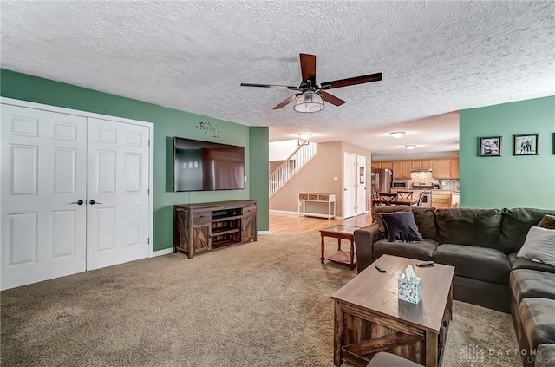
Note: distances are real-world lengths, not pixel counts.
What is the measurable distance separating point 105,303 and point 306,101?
9.63ft

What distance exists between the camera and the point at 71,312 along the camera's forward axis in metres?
2.38

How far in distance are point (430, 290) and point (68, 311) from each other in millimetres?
3181

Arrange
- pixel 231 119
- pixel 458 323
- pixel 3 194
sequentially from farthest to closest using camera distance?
1. pixel 231 119
2. pixel 3 194
3. pixel 458 323

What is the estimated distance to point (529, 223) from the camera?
110 inches

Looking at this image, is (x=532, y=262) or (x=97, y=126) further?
(x=97, y=126)

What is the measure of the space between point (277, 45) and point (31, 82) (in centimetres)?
306

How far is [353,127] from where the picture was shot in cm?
579

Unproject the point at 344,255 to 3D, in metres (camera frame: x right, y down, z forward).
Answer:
(1.08, 1.15, 4.05)

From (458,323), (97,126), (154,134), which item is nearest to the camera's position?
(458,323)

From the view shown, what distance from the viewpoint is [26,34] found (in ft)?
7.04

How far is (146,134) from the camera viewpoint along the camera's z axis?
406 cm

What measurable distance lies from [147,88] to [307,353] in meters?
3.55

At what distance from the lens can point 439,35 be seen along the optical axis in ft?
6.99

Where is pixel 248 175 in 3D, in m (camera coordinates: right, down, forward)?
(-0.67, -0.18, 5.78)

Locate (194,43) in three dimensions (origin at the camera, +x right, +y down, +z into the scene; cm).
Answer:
(-75, -126, 227)

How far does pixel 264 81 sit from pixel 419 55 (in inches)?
66.7

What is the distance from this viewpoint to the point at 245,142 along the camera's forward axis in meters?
5.70

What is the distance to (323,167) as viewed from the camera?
8297 mm

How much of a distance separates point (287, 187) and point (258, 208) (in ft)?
11.0

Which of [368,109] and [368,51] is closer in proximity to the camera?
[368,51]

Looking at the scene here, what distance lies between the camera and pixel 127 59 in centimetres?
258

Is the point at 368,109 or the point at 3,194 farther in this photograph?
the point at 368,109
